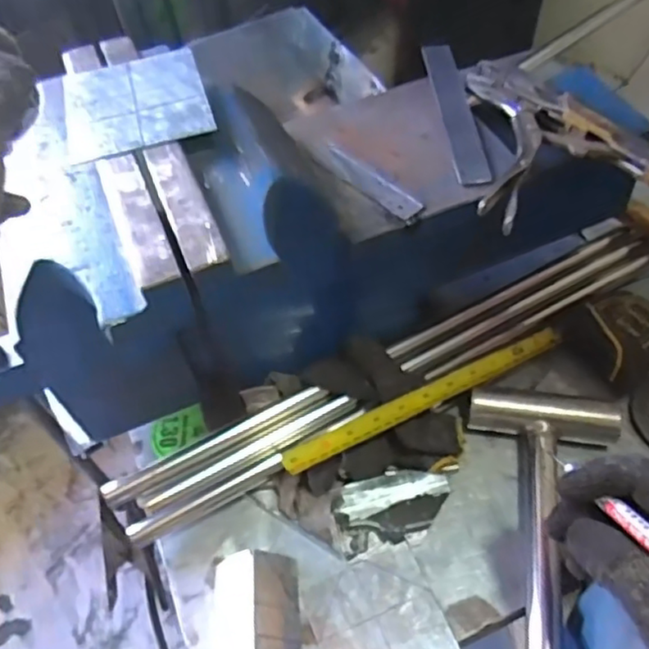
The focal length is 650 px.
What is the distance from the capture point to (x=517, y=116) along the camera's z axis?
0.526 m

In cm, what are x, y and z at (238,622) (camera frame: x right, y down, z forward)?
(-6.1, 21.4, 46.8)

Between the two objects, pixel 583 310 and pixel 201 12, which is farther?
pixel 201 12

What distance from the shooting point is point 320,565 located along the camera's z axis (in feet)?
1.667

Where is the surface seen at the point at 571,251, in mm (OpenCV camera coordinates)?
(262, -78, 692)

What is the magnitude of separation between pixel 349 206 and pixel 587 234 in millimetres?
337

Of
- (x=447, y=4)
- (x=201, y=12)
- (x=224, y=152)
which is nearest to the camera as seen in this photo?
(x=224, y=152)

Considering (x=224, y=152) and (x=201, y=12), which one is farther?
(x=201, y=12)

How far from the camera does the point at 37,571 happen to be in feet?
3.414

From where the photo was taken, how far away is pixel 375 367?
0.554 metres

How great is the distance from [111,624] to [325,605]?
635 millimetres

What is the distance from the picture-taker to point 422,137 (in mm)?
524

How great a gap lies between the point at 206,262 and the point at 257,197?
0.219ft

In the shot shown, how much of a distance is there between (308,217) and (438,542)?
272 mm

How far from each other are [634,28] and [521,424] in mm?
1173

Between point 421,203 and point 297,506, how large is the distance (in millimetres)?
258

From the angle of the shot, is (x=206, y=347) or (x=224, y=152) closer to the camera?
(x=224, y=152)

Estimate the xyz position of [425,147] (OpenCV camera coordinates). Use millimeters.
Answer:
(80, -139, 513)

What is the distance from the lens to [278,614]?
18.82 inches

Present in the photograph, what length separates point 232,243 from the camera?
0.373m

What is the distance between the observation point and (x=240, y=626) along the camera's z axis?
46.5 cm

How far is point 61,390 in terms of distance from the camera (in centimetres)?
48.2

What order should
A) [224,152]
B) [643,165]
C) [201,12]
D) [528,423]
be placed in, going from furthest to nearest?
1. [201,12]
2. [528,423]
3. [643,165]
4. [224,152]
